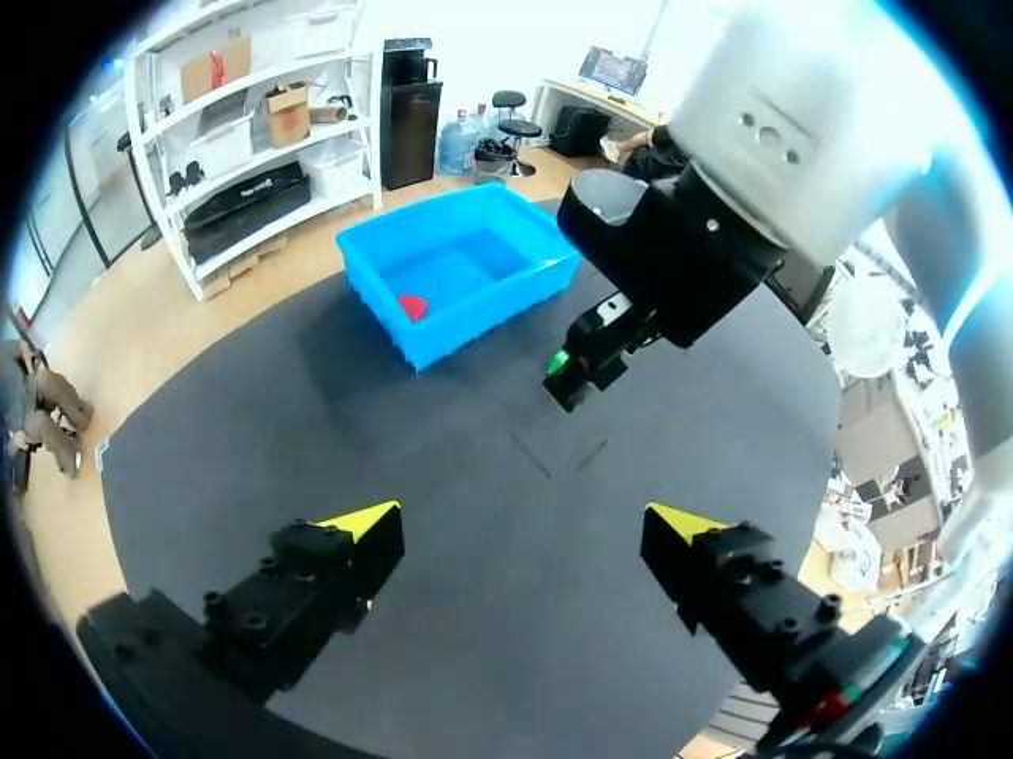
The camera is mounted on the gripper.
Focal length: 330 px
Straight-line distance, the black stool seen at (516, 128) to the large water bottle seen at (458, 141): 39.2 cm.
